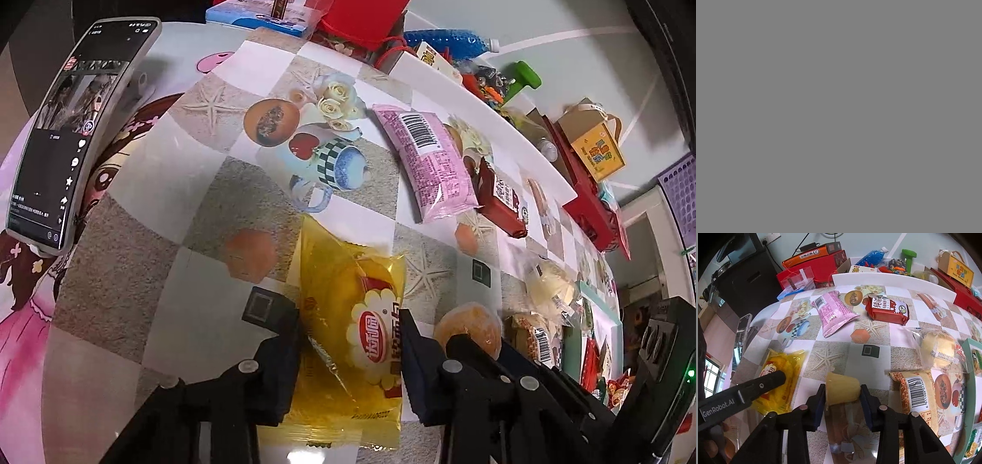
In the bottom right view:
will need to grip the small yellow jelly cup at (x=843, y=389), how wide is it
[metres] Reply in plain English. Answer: The small yellow jelly cup at (x=843, y=389) has a width of 0.034 m.
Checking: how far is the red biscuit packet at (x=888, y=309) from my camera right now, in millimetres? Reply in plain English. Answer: In this image, the depth of the red biscuit packet at (x=888, y=309) is roughly 153 mm.
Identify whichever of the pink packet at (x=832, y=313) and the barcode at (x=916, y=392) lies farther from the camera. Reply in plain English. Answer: Of the pink packet at (x=832, y=313) and the barcode at (x=916, y=392), the more distant from the viewpoint is the pink packet.
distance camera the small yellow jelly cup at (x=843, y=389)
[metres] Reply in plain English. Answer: From where the picture was taken, the small yellow jelly cup at (x=843, y=389) is about 0.098 m away.
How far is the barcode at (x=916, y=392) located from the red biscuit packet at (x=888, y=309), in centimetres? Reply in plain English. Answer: distance from the barcode at (x=916, y=392) to the red biscuit packet at (x=888, y=309) is roughly 13.1 cm
